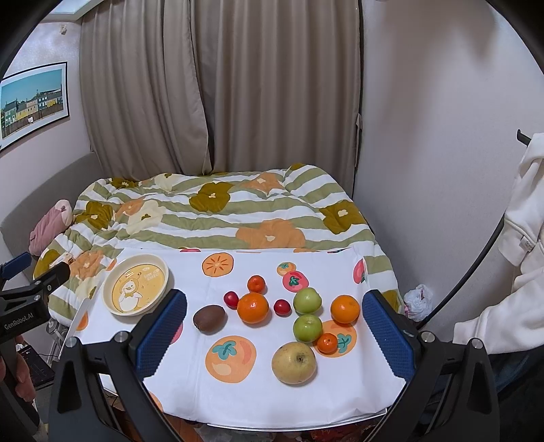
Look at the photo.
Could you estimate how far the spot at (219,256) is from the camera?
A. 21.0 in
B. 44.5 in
A
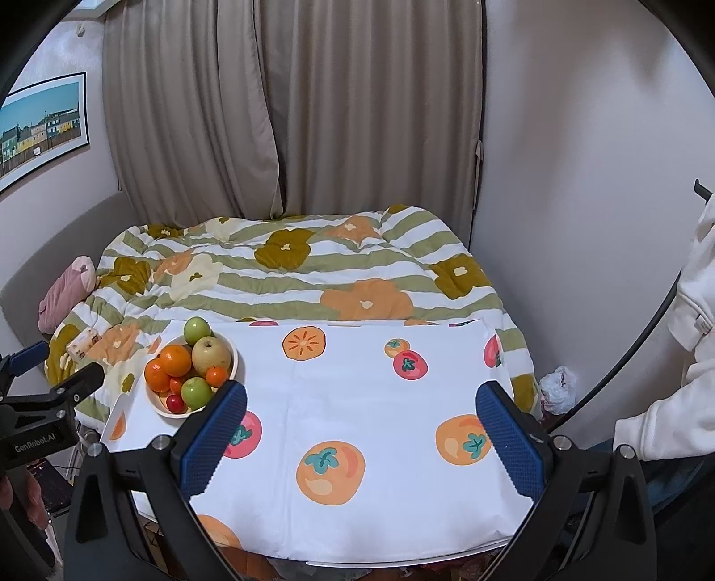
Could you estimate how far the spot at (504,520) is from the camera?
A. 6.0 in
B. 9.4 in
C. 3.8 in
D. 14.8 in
B
